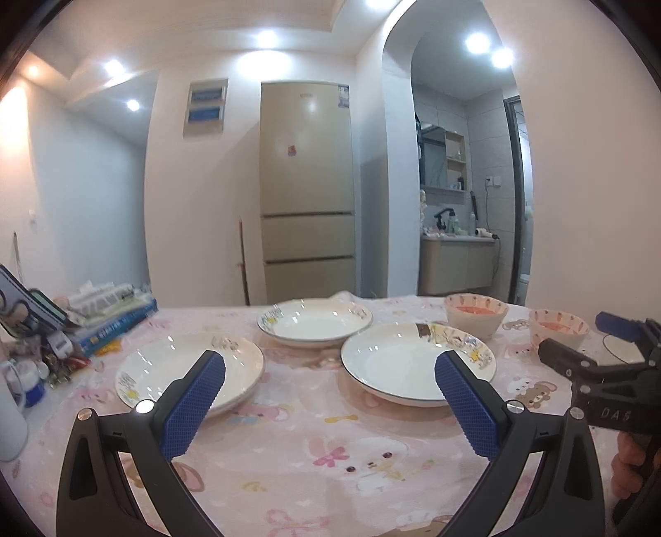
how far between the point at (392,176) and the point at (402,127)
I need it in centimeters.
~37.5 centimeters.
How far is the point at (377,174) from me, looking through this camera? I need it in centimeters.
~160.1 centimeters.
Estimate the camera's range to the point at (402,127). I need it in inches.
~55.9 inches.
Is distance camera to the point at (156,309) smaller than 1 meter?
Yes.
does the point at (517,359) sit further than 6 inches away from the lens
Yes.
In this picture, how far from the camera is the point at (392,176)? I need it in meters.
~1.480 meters.
